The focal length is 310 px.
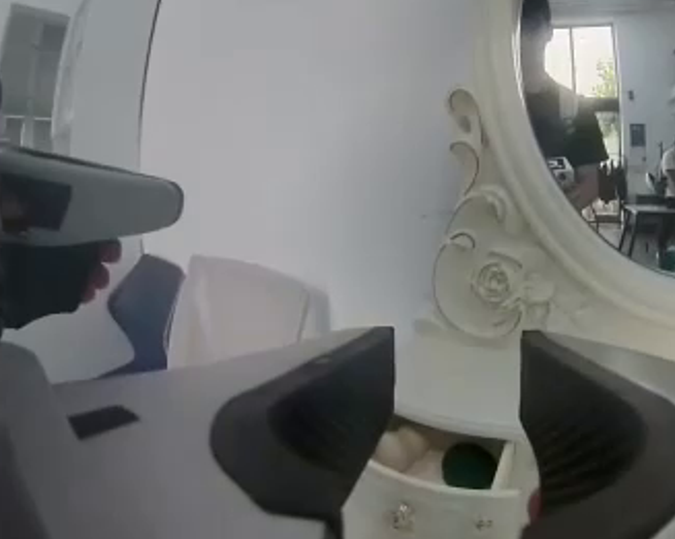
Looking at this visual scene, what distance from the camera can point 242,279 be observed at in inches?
27.66

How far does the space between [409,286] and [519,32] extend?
0.381m

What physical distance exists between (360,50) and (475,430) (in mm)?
525

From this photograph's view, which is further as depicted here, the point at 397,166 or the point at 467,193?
the point at 397,166

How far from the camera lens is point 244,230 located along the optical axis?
705mm

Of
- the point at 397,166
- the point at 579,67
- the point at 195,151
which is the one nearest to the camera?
the point at 579,67

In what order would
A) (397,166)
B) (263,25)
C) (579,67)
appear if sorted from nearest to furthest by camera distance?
(579,67) → (397,166) → (263,25)

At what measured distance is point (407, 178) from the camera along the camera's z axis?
0.429m

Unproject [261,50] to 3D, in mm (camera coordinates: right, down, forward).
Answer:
(-191, -427, 570)

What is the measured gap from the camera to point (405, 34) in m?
0.365

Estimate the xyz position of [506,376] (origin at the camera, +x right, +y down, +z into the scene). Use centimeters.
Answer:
(17.3, 12.8, 31.4)

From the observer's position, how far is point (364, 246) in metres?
0.509

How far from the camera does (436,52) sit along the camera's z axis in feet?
1.129

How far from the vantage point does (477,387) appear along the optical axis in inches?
12.19

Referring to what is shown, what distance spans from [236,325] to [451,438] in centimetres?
48.9

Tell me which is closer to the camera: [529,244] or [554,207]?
[554,207]

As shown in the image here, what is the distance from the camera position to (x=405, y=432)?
12.62 inches

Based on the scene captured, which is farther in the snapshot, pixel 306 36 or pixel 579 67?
pixel 306 36

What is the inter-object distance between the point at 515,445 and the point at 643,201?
0.956 feet

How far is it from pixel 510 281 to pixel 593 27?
0.326 m

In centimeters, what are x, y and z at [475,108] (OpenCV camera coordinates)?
(14.3, -17.5, 28.5)

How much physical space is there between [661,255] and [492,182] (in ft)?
0.727

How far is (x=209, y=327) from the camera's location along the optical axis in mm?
749
